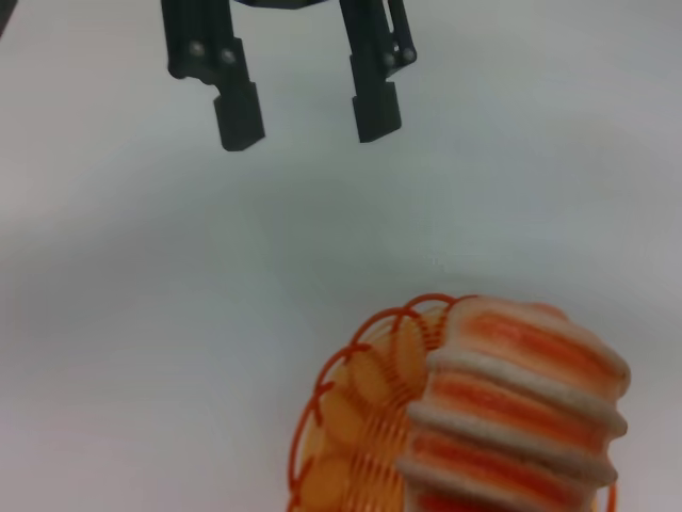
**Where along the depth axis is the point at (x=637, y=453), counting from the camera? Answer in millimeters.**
In this image, the depth of the point at (x=637, y=453) is roughly 318 mm.

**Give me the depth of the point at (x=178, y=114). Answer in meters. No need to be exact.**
In this image, the depth of the point at (x=178, y=114) is roughly 0.39 m.

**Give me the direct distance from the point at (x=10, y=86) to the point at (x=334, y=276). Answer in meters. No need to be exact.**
distance from the point at (x=10, y=86) to the point at (x=334, y=276) is roughly 0.23 m

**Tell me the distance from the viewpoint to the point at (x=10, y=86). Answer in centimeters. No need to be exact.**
Along the camera's viewing axis, the point at (x=10, y=86) is 39 cm out.

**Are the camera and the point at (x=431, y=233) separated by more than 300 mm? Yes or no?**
Yes

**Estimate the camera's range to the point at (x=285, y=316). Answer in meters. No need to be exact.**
The depth of the point at (x=285, y=316) is 0.33 m.

